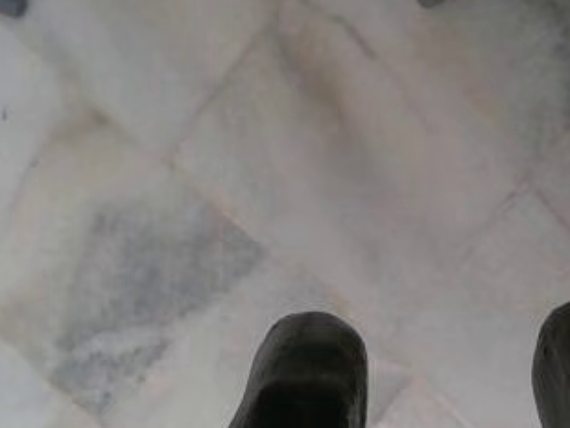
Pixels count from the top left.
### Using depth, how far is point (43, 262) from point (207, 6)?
Approximately 31.2cm.

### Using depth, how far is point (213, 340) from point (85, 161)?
Approximately 22.8cm.

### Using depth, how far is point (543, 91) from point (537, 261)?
Approximately 15.0cm.

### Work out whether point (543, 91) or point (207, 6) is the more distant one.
Point (207, 6).

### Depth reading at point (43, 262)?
Approximately 82.2cm.

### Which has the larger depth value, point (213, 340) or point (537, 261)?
Point (213, 340).

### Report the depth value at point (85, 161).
Approximately 81.0cm.

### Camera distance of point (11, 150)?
Approximately 84.7cm.

